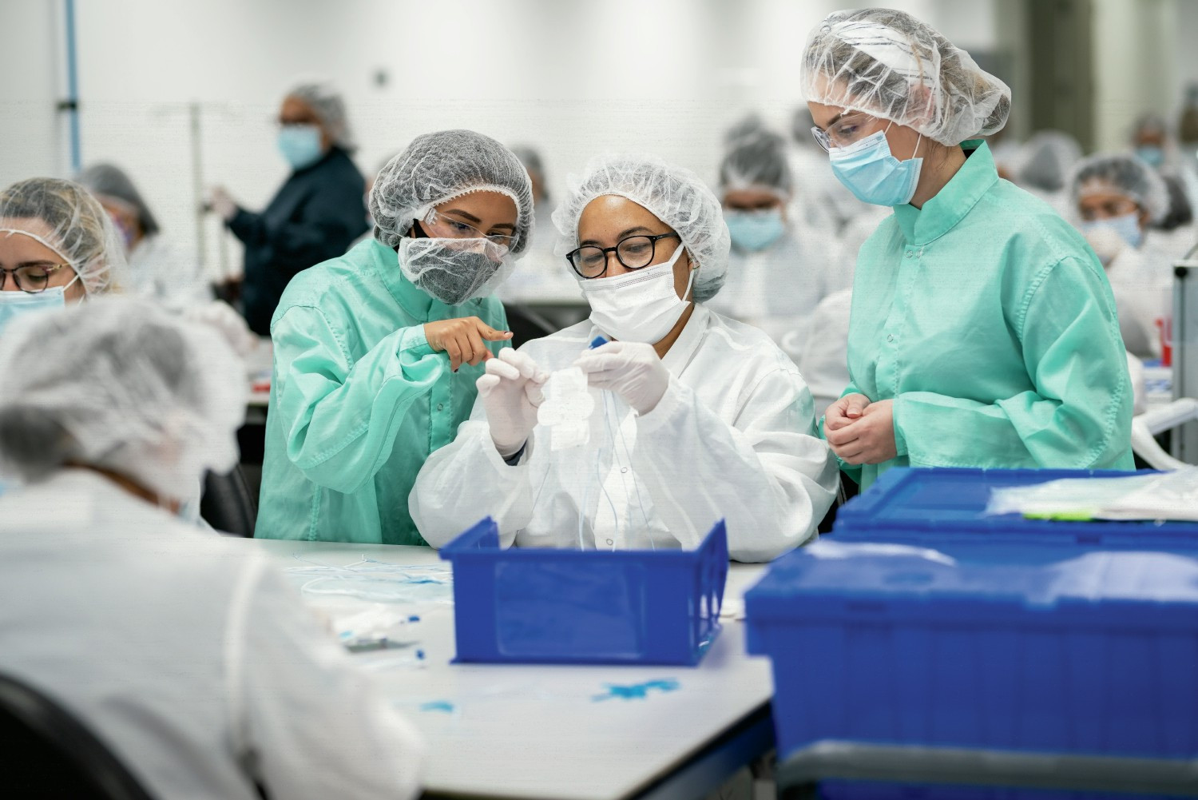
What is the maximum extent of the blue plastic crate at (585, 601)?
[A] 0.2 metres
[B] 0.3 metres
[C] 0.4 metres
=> [B] 0.3 metres
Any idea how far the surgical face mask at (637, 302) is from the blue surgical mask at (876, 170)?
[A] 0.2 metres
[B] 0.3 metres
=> [B] 0.3 metres
